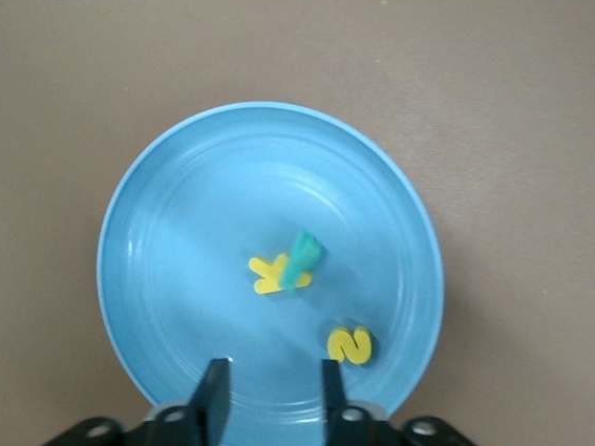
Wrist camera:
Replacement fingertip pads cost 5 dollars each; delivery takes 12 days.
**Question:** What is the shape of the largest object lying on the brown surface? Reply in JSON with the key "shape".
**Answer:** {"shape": "round"}

**Question:** Can you measure the blue plate at (170, 213) to the spot at pixel (79, 190), in inches? Round it.
**Answer:** 3

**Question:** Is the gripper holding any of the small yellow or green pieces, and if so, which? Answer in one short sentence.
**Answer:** No, the gripper isn't holding any of those pieces.

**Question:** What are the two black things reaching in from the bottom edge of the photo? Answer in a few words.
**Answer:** The gripper's fingers

**Question:** For the spot at pixel (79, 190) and the spot at pixel (324, 63), which is farther from the camera?
**Answer:** spot at pixel (79, 190)

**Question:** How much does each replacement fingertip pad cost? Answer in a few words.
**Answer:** 5 dollars

**Question:** Less than 7.3 in between the lens and the blue plate at (170, 213)? Write 1 for yes and 0 for no.
**Answer:** 0

**Question:** What's the distance to the spot at pixel (446, 41) from the camera position, in inches? Round it.
**Answer:** 8

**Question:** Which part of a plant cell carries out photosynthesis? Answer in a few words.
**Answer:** The chloroplast

